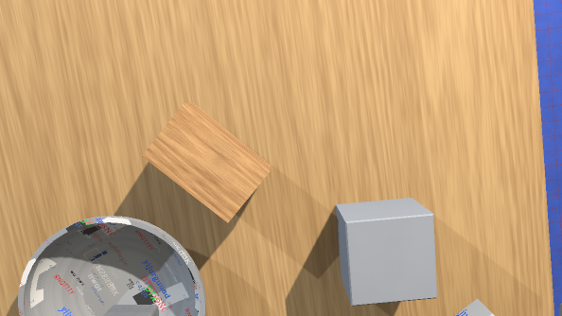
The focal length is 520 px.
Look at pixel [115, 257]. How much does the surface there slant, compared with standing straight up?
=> ~89 deg.
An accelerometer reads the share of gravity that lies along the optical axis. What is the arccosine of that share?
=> ~6 deg.
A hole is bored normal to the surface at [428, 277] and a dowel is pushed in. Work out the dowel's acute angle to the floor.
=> ~90 deg.
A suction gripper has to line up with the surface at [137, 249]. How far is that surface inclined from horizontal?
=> ~22 deg.
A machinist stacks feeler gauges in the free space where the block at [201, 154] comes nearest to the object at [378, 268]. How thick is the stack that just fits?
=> ~5.0 cm.
